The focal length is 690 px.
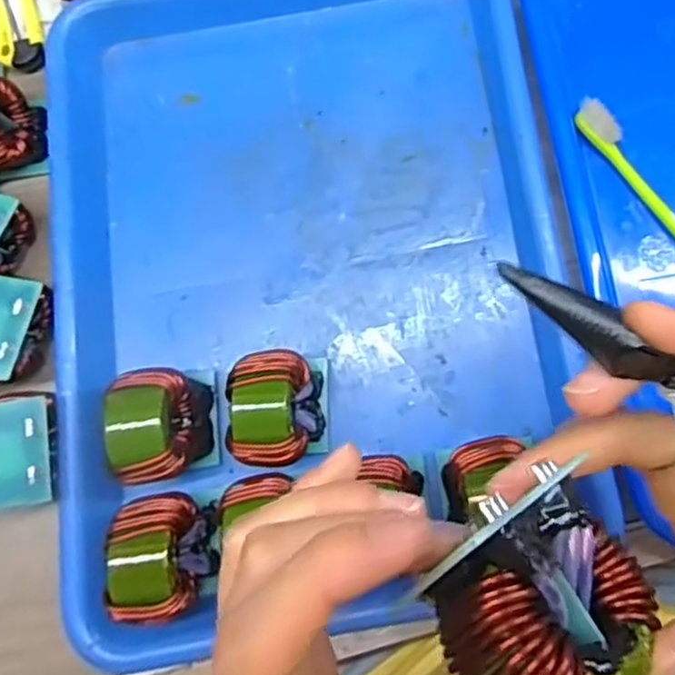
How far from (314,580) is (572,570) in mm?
62

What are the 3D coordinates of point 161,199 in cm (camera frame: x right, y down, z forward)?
(-9.4, -7.6, 37.9)

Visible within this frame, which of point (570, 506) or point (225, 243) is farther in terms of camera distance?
point (225, 243)

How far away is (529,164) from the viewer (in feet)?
1.06

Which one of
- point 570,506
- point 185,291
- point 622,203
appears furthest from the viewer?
point 185,291

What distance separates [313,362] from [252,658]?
22.1 cm

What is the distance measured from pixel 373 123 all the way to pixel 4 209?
7.32 inches

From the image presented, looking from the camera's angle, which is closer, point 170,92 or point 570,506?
point 570,506

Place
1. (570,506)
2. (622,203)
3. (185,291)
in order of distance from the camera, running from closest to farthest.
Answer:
1. (570,506)
2. (622,203)
3. (185,291)

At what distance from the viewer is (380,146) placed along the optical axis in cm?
36.4

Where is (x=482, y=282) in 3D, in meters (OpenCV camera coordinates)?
(0.075, -0.029, 0.350)

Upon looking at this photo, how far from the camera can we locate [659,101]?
0.34m

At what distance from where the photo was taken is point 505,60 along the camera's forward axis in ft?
1.07

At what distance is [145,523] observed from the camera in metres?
0.32

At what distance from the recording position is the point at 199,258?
0.38 m

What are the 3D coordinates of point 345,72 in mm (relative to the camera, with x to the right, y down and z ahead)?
(4, -148, 369)

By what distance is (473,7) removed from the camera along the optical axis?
35.4 centimetres

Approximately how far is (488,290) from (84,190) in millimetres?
216

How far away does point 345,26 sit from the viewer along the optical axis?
0.37 m

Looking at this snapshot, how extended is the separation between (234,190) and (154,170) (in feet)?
0.15

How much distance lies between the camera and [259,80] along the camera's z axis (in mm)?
378

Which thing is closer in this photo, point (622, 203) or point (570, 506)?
point (570, 506)

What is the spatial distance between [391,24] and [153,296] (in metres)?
0.20
